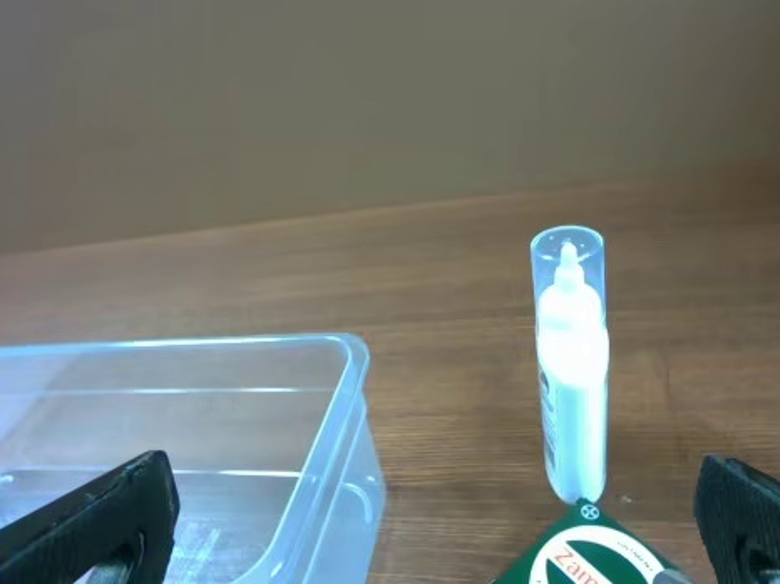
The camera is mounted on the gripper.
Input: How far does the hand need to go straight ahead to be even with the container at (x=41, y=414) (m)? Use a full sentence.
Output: Moving straight along its axis, the tool tip reaches the level of the container at (x=41, y=414) after 0.188 m.
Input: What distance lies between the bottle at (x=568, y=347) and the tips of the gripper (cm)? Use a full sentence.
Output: From the end effector fingertips to the bottle at (x=568, y=347) it is 13.0 cm.
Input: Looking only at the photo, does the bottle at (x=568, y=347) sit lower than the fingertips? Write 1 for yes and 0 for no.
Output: 0.
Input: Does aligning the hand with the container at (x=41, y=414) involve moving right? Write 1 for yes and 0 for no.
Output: 0
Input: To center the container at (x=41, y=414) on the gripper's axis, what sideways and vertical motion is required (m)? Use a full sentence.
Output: Aligning the claw with the container at (x=41, y=414) in the end effector's frame takes 0.248 m left and 0.136 m down.
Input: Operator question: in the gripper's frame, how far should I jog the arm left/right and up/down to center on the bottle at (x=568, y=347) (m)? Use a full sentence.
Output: To center the bottle at (x=568, y=347) on the tool axis, the gripper moves 0.046 m right and 0.042 m down.
